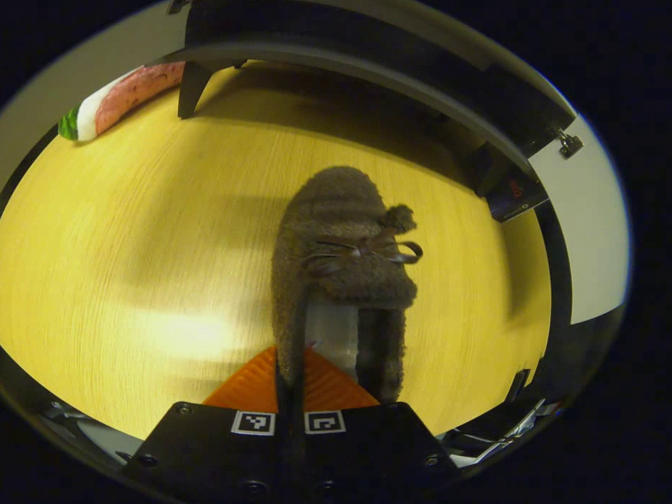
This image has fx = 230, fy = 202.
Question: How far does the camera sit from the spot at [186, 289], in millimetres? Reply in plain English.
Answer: About 141 millimetres from the camera.

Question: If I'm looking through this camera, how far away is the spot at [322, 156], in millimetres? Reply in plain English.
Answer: 227 millimetres.

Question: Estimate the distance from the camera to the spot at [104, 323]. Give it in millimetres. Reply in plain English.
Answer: Somewhere near 102 millimetres.

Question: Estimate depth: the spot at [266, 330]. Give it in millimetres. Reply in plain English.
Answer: Roughly 149 millimetres from the viewpoint.

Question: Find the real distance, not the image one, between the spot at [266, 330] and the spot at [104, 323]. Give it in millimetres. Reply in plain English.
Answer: That's roughly 141 millimetres.

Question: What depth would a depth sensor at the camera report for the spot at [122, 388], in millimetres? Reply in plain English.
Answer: 87 millimetres from the camera.

